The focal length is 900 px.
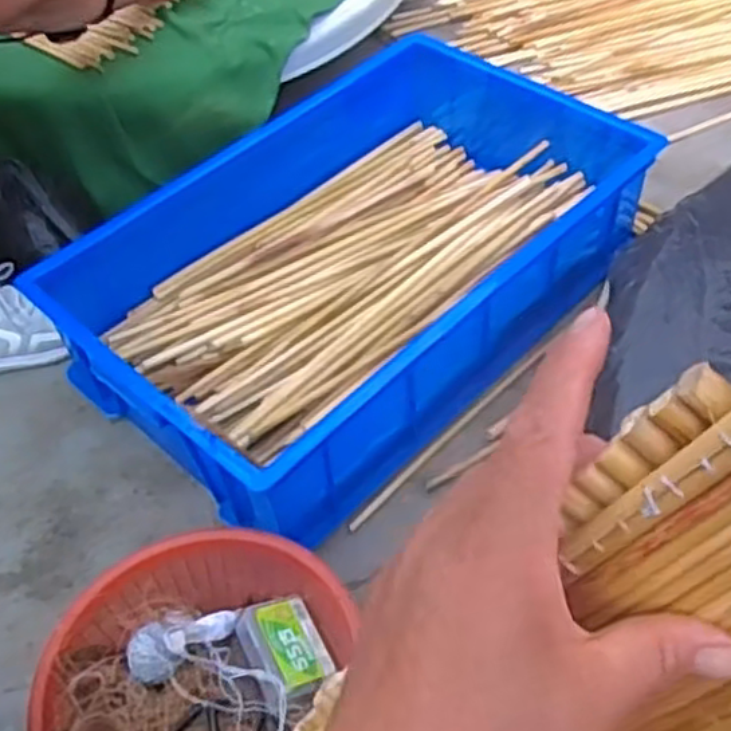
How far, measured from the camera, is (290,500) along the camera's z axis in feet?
2.80

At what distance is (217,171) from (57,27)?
0.859 ft

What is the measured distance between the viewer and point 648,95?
1.46 metres

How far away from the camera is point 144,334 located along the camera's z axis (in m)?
1.08

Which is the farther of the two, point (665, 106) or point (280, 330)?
point (665, 106)

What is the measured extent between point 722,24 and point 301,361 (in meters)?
1.03

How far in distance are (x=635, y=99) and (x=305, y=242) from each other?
63.8 cm

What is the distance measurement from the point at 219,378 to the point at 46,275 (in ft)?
0.74

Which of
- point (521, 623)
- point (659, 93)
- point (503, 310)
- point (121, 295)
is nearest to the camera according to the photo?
point (521, 623)

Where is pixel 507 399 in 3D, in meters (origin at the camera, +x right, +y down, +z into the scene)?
(0.165, 0.039, 1.044)

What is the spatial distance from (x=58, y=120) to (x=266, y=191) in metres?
0.29

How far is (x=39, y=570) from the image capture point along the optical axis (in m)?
0.94

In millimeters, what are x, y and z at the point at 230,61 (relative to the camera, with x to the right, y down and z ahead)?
(-184, -413, 1208)

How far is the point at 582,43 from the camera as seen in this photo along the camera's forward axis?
61.61 inches

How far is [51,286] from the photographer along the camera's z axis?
1.03m

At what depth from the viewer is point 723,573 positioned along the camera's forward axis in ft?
0.82

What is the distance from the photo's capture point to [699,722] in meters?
0.28

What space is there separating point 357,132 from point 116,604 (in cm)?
77.4

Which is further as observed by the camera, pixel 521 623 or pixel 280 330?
pixel 280 330

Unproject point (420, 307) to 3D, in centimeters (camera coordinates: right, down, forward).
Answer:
(6.5, -6.8, 106.3)

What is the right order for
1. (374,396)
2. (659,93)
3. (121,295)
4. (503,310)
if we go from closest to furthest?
(374,396)
(503,310)
(121,295)
(659,93)

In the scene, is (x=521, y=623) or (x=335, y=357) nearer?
(x=521, y=623)

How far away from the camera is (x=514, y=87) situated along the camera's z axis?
4.010 ft
